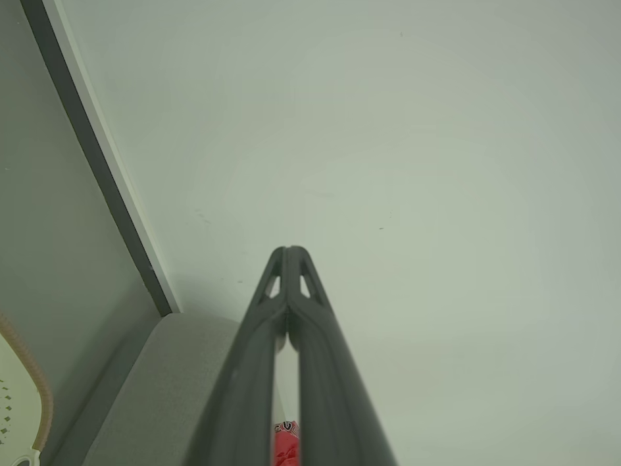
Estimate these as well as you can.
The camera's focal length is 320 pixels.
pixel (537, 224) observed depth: 65.3 centimetres
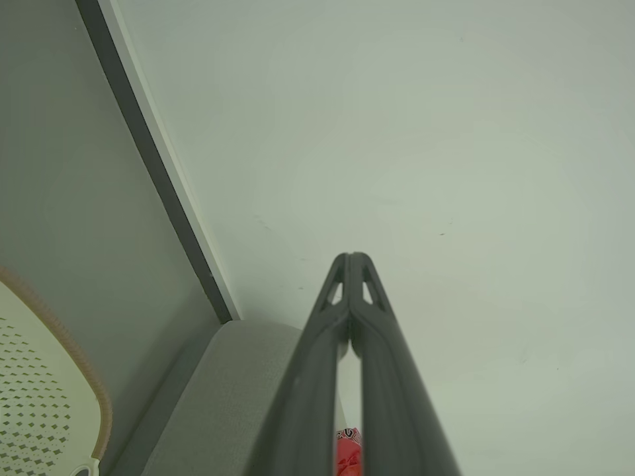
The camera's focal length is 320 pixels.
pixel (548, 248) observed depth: 62.4 centimetres
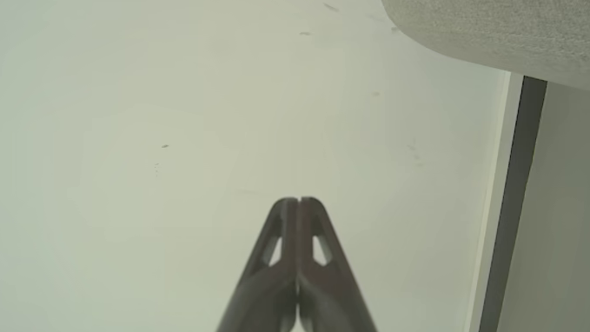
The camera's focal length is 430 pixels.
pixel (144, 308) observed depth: 72.3 centimetres
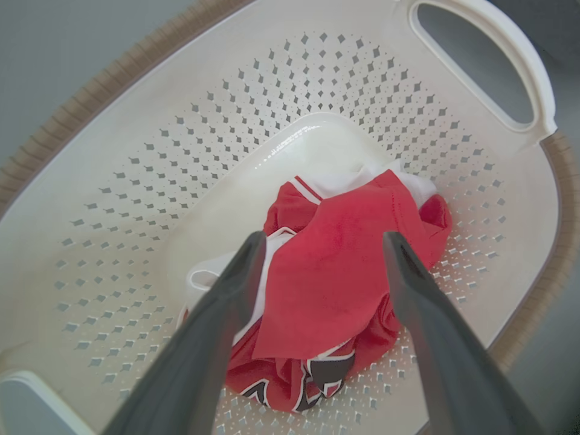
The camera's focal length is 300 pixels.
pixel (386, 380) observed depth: 18.8 centimetres
